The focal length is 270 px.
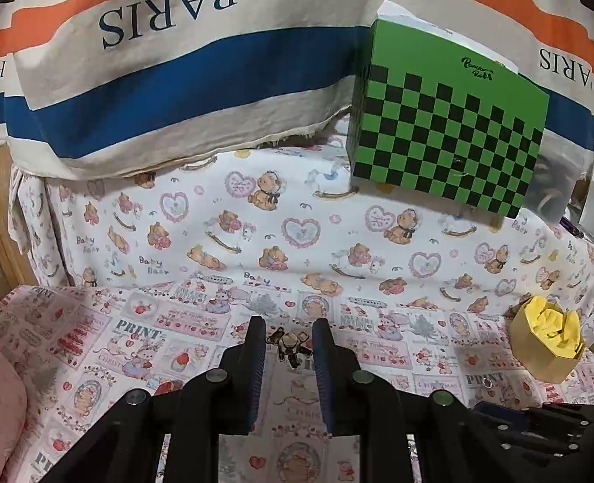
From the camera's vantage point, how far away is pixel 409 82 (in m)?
0.158

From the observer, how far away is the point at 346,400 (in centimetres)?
6.5

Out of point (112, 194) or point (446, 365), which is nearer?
point (446, 365)

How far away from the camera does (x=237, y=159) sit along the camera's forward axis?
9.06 inches

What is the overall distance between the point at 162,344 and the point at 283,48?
0.274 m

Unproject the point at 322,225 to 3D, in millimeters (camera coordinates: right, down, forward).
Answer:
(23, -14, 245)

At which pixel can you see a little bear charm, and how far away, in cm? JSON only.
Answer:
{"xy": [287, 346], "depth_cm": 21.4}

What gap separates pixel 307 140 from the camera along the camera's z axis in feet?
0.886

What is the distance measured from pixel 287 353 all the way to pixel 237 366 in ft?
0.461

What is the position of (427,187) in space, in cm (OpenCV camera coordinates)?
(10.7, -4.5, 19.8)

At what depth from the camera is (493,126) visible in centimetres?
15.9

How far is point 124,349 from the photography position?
188 millimetres

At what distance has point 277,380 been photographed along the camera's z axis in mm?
183

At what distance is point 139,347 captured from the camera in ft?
0.632

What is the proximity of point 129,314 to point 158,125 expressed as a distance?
0.184m

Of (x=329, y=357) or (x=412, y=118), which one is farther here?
(x=412, y=118)

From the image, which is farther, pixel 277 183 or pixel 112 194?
pixel 112 194

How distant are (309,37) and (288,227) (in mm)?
180
